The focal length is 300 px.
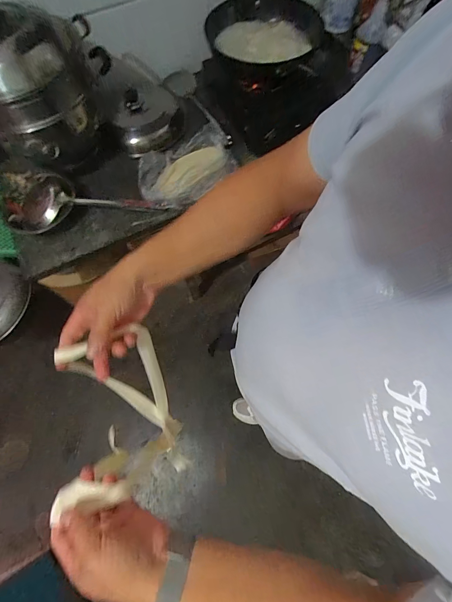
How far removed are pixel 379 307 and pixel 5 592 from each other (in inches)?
47.40

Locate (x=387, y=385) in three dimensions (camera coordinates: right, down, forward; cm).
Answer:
(10.6, 5.6, 19.7)

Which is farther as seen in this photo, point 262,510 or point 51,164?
point 262,510

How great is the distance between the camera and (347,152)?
9.75 inches

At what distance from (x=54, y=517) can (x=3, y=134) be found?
0.858 metres

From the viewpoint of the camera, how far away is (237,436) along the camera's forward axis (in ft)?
4.511

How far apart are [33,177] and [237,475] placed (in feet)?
4.415

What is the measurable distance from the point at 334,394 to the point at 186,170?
751mm

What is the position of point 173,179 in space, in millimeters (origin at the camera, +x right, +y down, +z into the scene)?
(-143, -331, 818)

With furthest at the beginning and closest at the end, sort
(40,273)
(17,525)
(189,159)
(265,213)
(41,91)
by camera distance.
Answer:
(17,525) → (189,159) → (40,273) → (41,91) → (265,213)

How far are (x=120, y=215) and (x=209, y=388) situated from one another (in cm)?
86.6

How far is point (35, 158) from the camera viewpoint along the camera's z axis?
79.3cm

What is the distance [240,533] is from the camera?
122.6cm

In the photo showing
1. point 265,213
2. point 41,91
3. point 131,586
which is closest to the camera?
point 131,586

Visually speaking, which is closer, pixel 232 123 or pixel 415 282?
pixel 415 282

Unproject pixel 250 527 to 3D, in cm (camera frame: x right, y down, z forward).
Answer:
(10.2, 94.2, 124.7)

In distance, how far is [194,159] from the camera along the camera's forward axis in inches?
34.03

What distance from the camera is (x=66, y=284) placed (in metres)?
0.980

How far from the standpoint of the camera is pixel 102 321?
35.5cm

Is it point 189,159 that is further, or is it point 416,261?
point 189,159

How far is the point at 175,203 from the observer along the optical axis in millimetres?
788

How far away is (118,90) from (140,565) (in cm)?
108.0

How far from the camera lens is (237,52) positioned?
0.867 m
